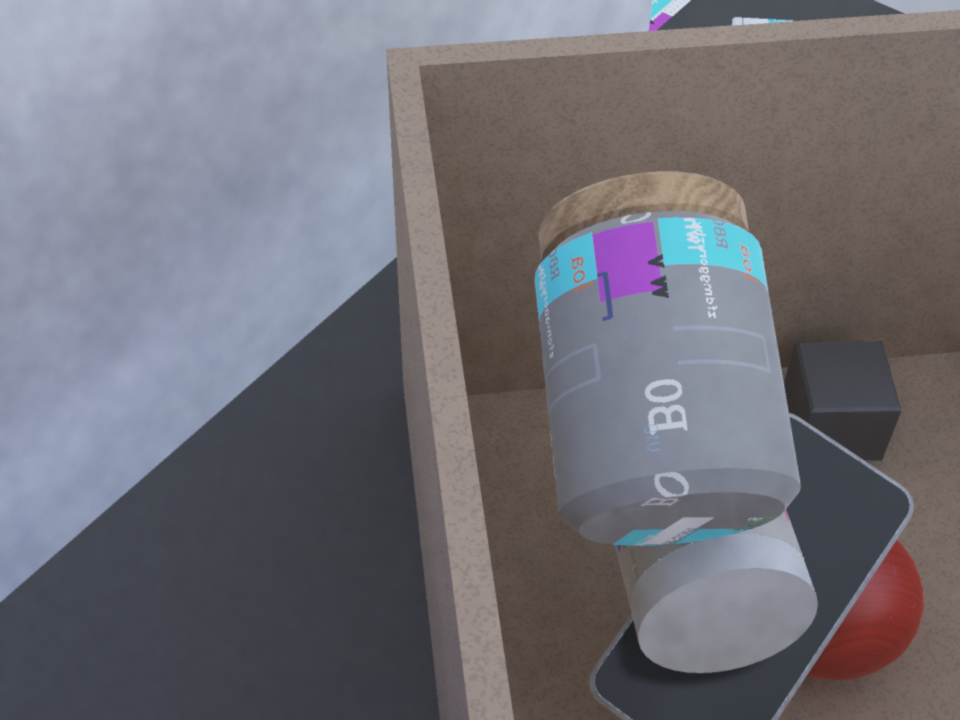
(1) What's the camera depth reading for the jar at (661, 363)?
Solution: 44.4 centimeters
(2) Taking the surface at (601, 464) as the reference, how far behind it is the surface at (878, 419) in depth?
Solution: 23.8 centimeters
(3) In this picture, how far from the camera is the cube at (845, 394)?
Solution: 68.0 centimeters
(4) Has the surface at (67, 118) got more than 90 centimeters of space between it and the camera?
Solution: Nope
(5) What is the Euclidean distance between the cube at (845, 394) and the surface at (126, 64)?
Solution: 37.8 centimeters
